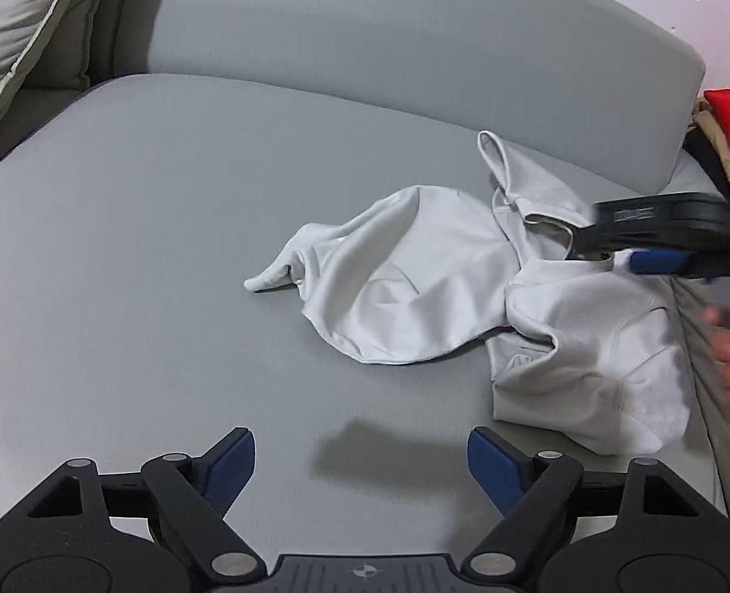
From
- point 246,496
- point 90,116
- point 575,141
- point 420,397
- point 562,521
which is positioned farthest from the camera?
point 575,141

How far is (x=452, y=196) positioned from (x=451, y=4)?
305 millimetres

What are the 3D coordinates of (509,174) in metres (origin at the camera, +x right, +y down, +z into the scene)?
(0.140, -0.121, 0.408)

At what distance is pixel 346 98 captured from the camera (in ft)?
1.92

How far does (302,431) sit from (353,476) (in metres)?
0.04

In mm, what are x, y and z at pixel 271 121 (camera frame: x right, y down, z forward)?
(-111, -210, 495)

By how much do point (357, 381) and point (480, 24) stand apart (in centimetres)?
50.8

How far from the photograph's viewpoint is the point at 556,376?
292 mm

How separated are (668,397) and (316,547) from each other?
0.958ft

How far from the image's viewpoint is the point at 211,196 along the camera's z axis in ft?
1.30

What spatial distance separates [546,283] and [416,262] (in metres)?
0.11

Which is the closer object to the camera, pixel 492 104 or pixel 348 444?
pixel 348 444

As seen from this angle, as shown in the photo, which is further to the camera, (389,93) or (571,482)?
(389,93)

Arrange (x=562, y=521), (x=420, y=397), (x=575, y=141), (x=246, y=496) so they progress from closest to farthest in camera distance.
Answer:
(x=562, y=521) < (x=246, y=496) < (x=420, y=397) < (x=575, y=141)

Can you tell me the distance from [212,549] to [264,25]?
2.190ft

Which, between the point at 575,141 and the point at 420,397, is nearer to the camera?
the point at 420,397

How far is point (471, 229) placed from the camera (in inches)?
16.45

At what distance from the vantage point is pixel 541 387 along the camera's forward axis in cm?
29.3

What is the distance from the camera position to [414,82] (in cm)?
56.5

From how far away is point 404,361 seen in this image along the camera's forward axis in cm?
30.5

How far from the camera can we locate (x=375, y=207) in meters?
0.41

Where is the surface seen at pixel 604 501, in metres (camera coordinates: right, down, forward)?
(0.054, 0.045, 0.081)

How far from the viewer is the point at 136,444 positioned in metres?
0.24
